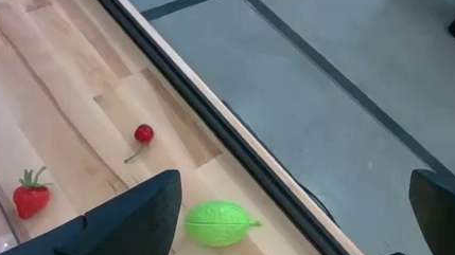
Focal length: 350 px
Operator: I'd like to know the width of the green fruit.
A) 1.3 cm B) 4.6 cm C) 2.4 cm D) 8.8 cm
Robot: B)
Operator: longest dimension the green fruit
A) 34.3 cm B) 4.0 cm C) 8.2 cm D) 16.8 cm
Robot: C)
